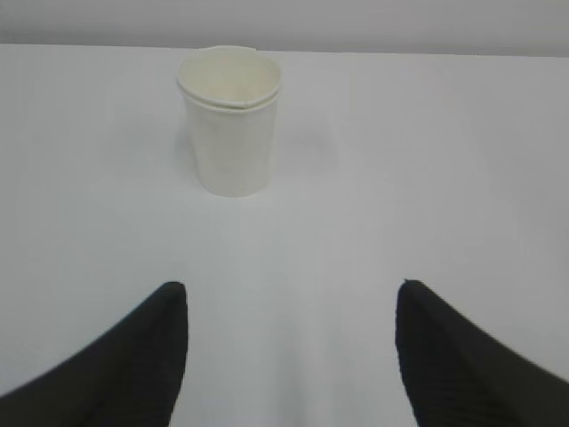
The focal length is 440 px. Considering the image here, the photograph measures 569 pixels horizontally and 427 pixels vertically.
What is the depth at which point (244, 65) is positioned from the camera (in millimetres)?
311

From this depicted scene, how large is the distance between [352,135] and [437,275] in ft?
0.509

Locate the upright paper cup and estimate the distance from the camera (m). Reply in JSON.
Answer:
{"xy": [229, 120], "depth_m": 0.266}

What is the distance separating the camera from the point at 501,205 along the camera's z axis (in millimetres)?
331

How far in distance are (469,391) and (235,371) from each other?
17.1cm

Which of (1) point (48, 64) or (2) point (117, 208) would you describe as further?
(1) point (48, 64)

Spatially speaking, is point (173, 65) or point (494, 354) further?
point (173, 65)

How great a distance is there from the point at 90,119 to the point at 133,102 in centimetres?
4.2

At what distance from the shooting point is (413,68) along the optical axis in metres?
0.485

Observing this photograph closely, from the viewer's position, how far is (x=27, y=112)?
0.383 m

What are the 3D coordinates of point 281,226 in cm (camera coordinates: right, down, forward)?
(-0.2, 1.9, 30.4)

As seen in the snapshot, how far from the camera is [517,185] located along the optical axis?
1.146ft

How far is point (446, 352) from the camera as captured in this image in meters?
0.087

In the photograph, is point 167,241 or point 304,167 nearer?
point 167,241

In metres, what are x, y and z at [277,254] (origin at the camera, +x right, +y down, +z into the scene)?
(-0.004, 0.037, 0.286)

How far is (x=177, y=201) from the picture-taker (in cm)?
31.6

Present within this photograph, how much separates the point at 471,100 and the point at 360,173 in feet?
0.568

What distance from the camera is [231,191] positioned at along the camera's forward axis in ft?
1.047
